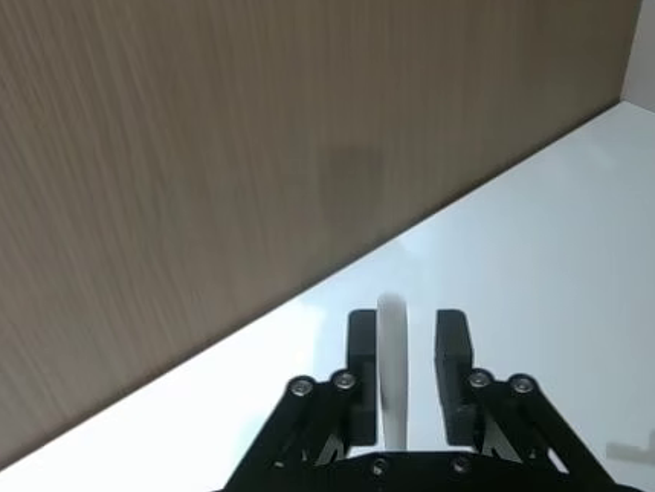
The distance from the camera to the surface at (332, 262) exceeds that to the surface at (5, 25) by 0.240 m.
The surface at (452, 14) lies at roughly 0.456 m from the camera.
The surface at (241, 101) appears at a camera distance of 0.379 m.
The distance between the lens and the surface at (382, 152) is 0.487 m.
The 3D distance between the surface at (241, 101) and the surface at (452, 14) comes to 0.194 m.
Weighing the surface at (623, 69) against the surface at (77, 417) for camera distance, the nearer is the surface at (77, 417).
The surface at (332, 262) and the surface at (5, 25) are 0.306 m apart.
distance from the surface at (77, 417) to the surface at (382, 152) is roughly 0.292 m
